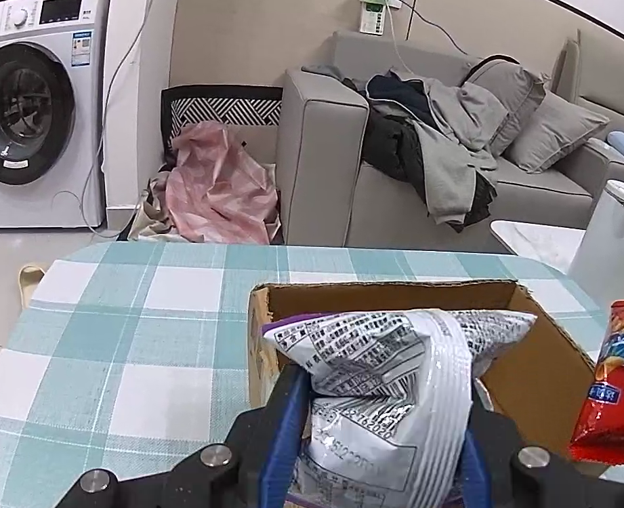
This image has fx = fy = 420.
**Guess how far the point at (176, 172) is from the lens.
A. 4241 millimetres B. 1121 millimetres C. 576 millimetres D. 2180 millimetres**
D. 2180 millimetres

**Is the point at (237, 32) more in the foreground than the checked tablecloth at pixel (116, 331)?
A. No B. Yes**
A. No

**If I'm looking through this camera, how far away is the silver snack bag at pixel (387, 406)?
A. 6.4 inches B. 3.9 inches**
B. 3.9 inches

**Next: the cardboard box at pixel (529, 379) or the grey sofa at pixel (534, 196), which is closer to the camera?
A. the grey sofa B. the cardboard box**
B. the cardboard box

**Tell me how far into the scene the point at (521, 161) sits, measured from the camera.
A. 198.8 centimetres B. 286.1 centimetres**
A. 198.8 centimetres

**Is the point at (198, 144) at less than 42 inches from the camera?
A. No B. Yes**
A. No

